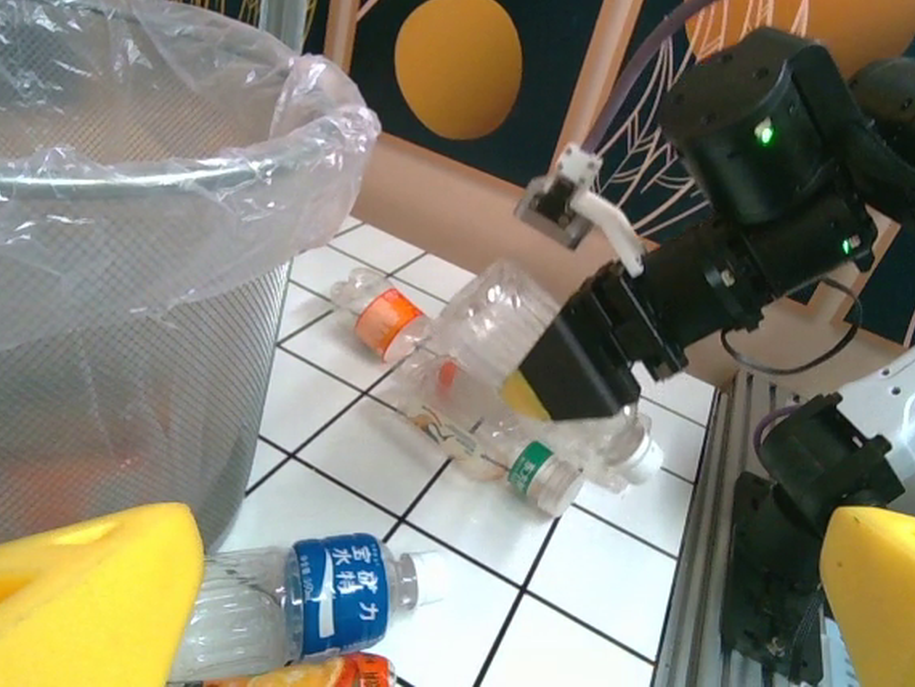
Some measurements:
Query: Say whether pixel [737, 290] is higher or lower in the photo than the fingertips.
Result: higher
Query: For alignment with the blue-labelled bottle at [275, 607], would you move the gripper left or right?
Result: left
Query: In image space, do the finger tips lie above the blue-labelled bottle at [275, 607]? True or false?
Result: true
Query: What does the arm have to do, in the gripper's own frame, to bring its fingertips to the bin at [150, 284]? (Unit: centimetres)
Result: 13.1 left, 2.3 down, 14.0 forward
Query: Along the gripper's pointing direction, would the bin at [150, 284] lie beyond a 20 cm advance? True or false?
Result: false
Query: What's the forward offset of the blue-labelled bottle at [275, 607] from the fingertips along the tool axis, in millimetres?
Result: 165
